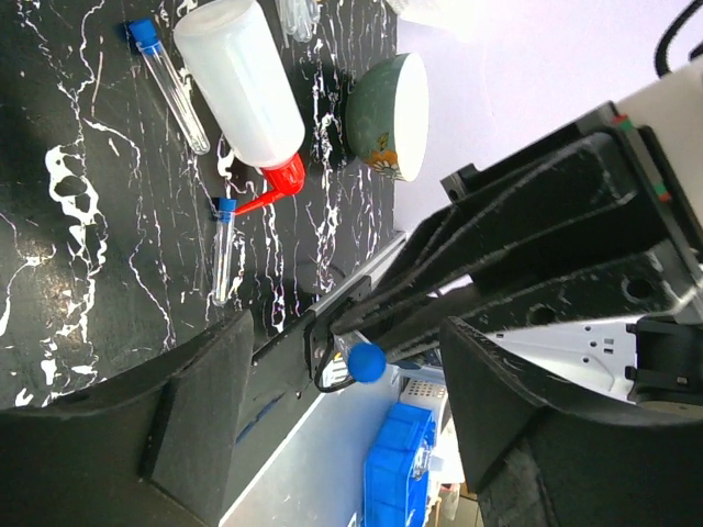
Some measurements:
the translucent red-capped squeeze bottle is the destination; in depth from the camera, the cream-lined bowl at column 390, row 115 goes closer
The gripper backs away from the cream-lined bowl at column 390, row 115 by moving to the left.
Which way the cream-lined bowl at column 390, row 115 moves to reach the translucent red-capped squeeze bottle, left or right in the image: left.
